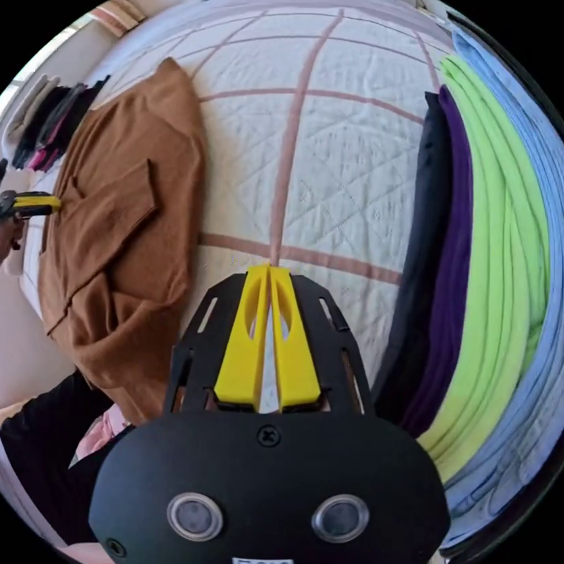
Q1. What is the distance between the camera and point x=344, y=382 (centimetres)? Just the number.
A1. 6.1

Q2. What is the distance between the camera and point x=298, y=395 (centimetres)? Just the number.
A2. 5.8

Q3. What is the distance between the camera and point x=183, y=143 (centimetres)? Just the number.
A3. 15.1

Q4. What is the distance between the camera and point x=423, y=404 (centimetres)? Just the number.
A4. 9.4

Q5. What is the distance between the camera and point x=197, y=367 (centimetres)? Just the number.
A5. 6.2

Q6. What is the distance between the camera and point x=435, y=214 (centimetres)? Just the number.
A6. 11.3

